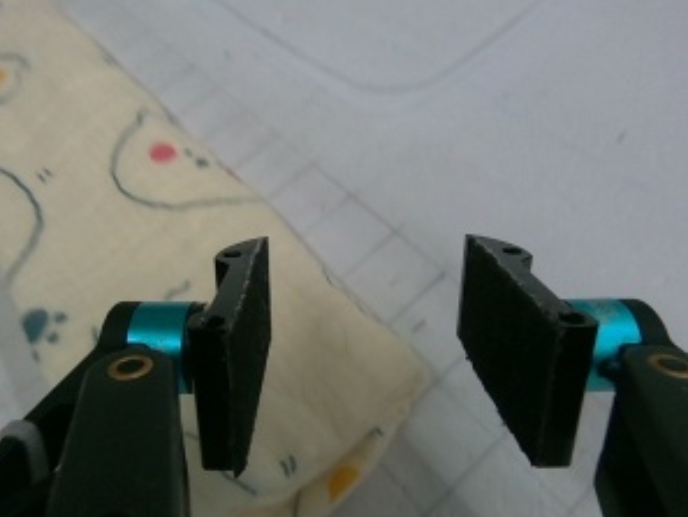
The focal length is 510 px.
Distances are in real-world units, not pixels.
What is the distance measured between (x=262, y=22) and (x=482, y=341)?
17.4 cm

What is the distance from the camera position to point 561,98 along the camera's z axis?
16.8cm

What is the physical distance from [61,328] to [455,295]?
0.357 feet

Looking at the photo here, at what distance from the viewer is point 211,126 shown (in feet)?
0.60

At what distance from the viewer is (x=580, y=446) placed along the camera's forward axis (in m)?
0.12

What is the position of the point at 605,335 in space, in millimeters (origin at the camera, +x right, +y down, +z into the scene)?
(38, 11, 76)

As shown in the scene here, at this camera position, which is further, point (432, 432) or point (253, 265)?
point (432, 432)

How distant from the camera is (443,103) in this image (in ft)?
0.57

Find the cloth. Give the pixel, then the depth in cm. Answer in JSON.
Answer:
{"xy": [114, 202], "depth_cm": 15.8}

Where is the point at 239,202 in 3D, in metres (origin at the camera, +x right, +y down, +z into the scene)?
(-0.031, -0.016, 0.145)

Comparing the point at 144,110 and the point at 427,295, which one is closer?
the point at 427,295

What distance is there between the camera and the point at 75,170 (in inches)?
6.62

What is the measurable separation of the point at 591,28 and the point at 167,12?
0.576 feet

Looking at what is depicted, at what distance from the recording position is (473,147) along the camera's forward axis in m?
0.16

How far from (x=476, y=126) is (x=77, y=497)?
15.4 cm

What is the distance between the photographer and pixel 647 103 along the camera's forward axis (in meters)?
0.16

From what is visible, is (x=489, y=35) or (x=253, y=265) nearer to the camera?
(x=253, y=265)

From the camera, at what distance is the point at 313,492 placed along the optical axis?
105mm
